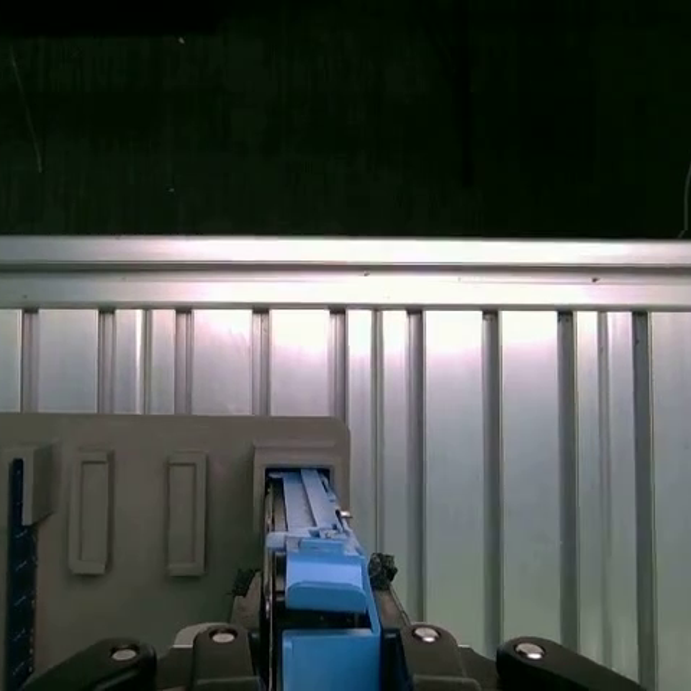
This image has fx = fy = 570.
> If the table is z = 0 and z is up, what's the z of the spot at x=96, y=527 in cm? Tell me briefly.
It's 1.5 centimetres up.
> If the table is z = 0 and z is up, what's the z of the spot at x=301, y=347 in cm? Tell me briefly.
It's 0.0 centimetres up.
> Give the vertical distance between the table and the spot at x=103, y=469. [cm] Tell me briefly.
It's 1.5 centimetres up.
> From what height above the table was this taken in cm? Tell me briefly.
It's 29.3 centimetres up.
